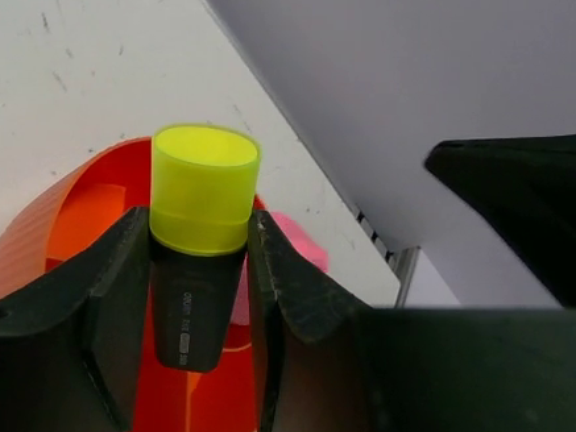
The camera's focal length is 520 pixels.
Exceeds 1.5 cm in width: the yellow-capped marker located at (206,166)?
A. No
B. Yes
B
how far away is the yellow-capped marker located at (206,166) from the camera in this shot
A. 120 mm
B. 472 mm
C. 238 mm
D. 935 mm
A
